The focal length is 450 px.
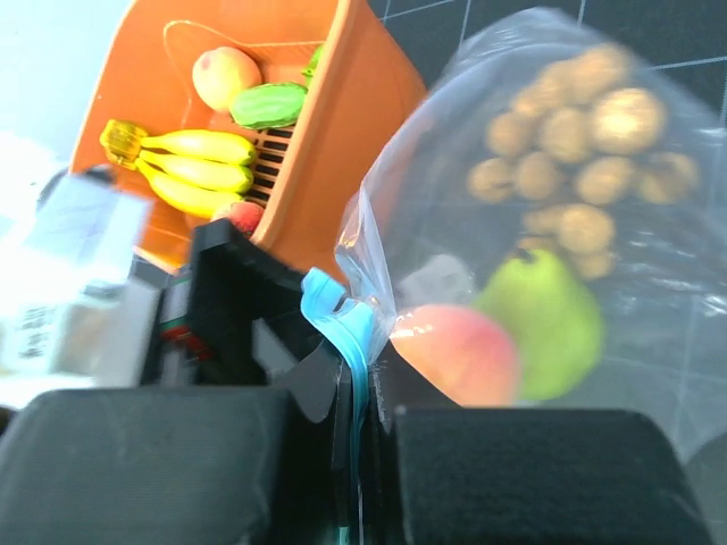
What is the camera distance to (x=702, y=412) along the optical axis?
0.27 metres

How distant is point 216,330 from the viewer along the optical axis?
0.564 feet

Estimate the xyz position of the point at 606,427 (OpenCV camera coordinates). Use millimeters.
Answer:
(18, 12, 33)

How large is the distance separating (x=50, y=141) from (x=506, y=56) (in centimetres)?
68.6

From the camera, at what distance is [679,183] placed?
28.0 cm

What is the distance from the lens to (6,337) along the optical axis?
4.41 inches

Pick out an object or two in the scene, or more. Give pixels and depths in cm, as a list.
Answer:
- green toy pear (546,324): 27.2 cm

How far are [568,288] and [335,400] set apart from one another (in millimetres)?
239

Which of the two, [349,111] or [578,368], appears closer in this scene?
[578,368]

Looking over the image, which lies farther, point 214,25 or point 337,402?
point 214,25

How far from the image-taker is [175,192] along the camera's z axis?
54.9 cm

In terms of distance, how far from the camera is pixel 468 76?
11.85 inches

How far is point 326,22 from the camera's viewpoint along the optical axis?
1.368ft

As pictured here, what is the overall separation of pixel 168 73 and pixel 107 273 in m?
0.55

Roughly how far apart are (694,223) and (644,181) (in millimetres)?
40

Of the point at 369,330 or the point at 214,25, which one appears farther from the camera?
the point at 214,25

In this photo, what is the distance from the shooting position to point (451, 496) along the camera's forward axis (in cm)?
2.9

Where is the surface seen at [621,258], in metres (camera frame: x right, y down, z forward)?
(0.163, -0.009, 0.280)
